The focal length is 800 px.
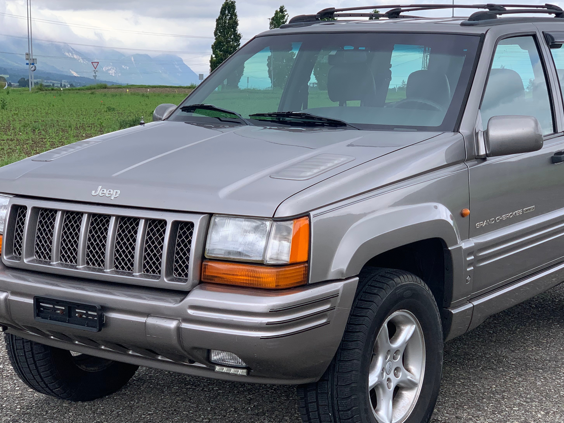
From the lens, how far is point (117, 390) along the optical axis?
4.15 m

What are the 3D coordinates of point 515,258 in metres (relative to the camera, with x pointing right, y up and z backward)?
(1.17, -0.24, -3.93)

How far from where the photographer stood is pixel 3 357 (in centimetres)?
471

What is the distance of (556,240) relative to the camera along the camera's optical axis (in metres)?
4.24

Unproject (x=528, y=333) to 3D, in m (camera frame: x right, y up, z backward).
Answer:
(1.61, -0.80, -5.12)

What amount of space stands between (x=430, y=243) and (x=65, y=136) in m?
19.6

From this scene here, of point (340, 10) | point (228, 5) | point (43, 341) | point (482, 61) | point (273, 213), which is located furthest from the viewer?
point (228, 5)

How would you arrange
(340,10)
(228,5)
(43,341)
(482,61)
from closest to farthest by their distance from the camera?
(43,341) < (482,61) < (340,10) < (228,5)

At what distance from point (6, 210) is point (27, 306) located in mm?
461

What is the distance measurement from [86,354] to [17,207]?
0.80m

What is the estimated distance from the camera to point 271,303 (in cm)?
272

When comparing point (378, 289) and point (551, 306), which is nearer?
point (378, 289)

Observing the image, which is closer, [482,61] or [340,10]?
[482,61]

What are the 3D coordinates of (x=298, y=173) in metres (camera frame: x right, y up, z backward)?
(0.06, 0.15, -3.03)

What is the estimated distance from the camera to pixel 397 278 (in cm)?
315

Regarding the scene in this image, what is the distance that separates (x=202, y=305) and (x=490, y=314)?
5.74ft

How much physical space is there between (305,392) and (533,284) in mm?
1695

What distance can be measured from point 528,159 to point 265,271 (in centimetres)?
180

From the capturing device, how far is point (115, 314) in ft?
9.54

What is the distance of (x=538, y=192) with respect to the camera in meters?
4.04

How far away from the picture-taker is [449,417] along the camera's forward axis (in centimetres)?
376

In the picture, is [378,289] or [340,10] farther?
[340,10]

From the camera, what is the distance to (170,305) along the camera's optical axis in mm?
2815
